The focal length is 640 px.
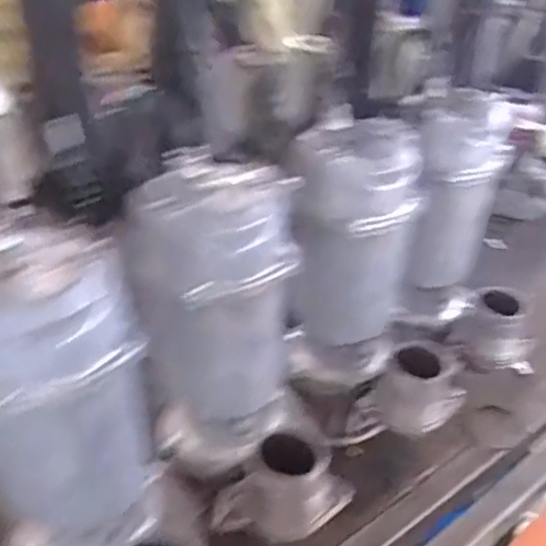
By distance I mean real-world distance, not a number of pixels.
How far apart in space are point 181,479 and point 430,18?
0.837 m

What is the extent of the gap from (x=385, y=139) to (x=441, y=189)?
14.1 cm

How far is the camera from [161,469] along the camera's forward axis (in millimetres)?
697

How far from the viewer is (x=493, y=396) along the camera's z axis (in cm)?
93.1

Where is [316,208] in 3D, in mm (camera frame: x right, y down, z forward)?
(46, -64, 676)

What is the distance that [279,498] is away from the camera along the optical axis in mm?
601

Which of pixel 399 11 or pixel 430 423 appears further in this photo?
pixel 399 11

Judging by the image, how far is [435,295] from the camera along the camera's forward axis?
886mm

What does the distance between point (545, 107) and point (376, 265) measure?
106.0 cm

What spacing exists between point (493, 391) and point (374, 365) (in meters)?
0.242

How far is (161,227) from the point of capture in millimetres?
547

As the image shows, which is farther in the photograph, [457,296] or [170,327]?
[457,296]

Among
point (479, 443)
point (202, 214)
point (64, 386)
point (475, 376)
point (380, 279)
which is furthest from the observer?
point (475, 376)

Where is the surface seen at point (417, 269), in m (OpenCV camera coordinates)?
(0.196, -0.005, 0.864)

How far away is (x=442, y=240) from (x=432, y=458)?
0.942 feet

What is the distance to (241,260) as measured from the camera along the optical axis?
569 millimetres

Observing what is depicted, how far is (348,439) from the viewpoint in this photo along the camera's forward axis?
0.811m

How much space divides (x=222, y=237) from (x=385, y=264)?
0.238 m

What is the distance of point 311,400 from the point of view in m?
0.798

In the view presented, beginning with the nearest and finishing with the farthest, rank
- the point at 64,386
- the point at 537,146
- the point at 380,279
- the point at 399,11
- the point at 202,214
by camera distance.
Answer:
the point at 64,386 → the point at 202,214 → the point at 380,279 → the point at 399,11 → the point at 537,146

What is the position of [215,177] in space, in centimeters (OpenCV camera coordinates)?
(-5.0, -8.3, 60.2)

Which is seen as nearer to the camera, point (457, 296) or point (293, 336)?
point (293, 336)

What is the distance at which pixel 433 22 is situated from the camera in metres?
1.110
